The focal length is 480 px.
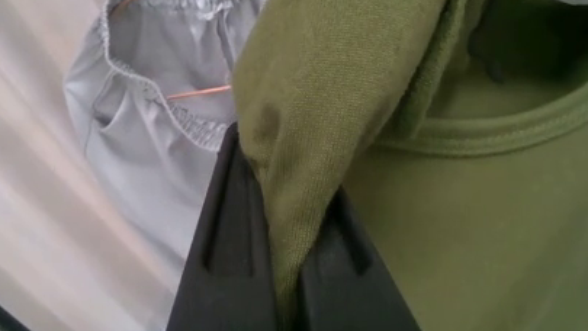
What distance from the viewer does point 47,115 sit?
99.1 centimetres

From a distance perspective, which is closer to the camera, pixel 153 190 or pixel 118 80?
pixel 118 80

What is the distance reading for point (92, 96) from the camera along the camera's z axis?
0.531m

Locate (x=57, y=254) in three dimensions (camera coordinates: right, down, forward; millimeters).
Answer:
(-594, 227, 1126)

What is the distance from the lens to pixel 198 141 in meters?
0.483

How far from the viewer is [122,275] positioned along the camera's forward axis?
1269 millimetres

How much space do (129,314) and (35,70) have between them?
751mm

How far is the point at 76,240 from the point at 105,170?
64.6cm

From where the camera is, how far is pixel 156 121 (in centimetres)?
50.9

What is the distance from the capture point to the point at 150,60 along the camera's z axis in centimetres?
51.8

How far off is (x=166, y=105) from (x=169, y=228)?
9.01 inches

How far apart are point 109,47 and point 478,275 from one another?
16.30 inches

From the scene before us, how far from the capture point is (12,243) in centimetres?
104.3

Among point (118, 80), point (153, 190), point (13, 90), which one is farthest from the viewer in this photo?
point (13, 90)

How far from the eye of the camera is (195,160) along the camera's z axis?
53.8 centimetres

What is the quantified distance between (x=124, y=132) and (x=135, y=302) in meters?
0.930

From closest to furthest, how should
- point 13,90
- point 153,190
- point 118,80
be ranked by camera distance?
point 118,80, point 153,190, point 13,90

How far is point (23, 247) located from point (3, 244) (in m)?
0.048

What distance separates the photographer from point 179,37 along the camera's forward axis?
48.5cm

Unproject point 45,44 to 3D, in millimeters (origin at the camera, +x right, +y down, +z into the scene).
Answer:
(-532, -261, 939)

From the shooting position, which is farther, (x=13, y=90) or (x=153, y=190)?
(x=13, y=90)

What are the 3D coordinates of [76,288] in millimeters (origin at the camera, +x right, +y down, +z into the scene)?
(-576, 328, 1196)
